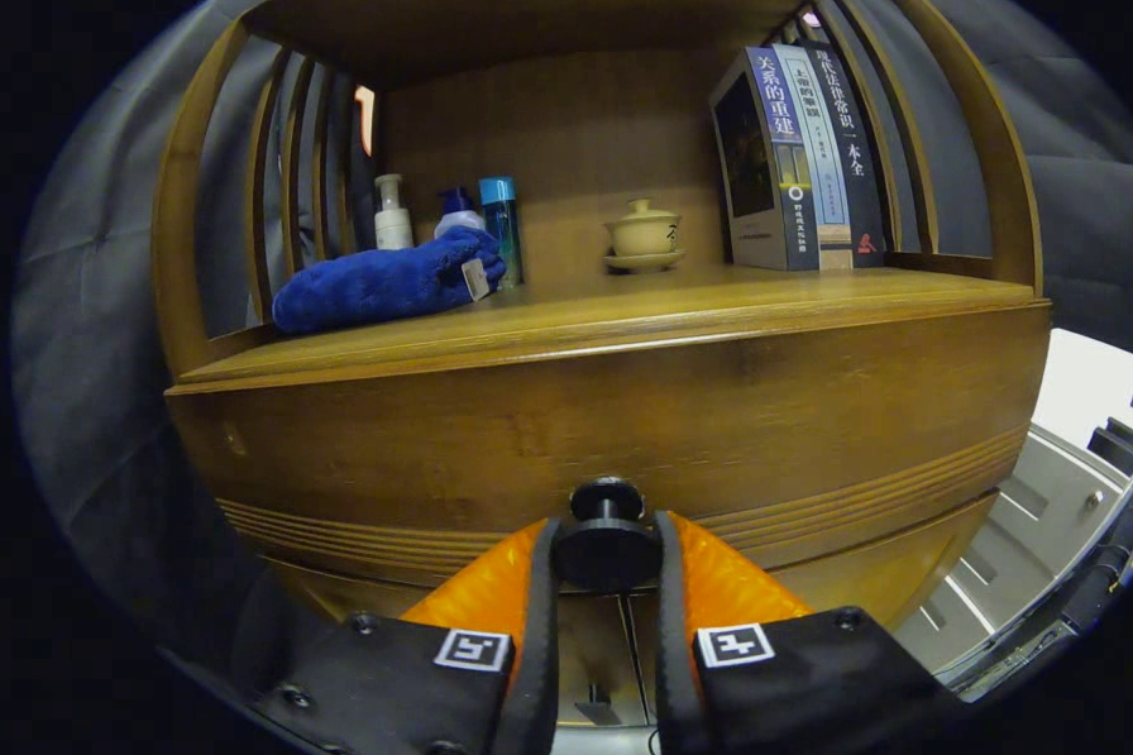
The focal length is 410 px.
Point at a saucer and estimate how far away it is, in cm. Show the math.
Position in the image: (651, 261)
Edge pixels: (609, 264), (678, 259)
Apparent size = sqrt((678 - 609)^2 + (264 - 259)^2) = 69 px
Physical size ≈ 7.5 cm
Depth = focal length * physical size / apparent size = 410 * 7.5 / 69 = 44.6 cm
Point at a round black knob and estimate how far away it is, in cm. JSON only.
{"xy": [606, 552], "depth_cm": 11.6}
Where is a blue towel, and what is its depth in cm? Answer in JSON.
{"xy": [371, 286], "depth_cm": 26.2}
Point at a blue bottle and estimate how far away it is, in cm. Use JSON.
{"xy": [500, 210], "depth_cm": 43.9}
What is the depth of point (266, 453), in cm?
15.2
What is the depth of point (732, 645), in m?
0.061
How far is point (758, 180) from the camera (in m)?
0.335
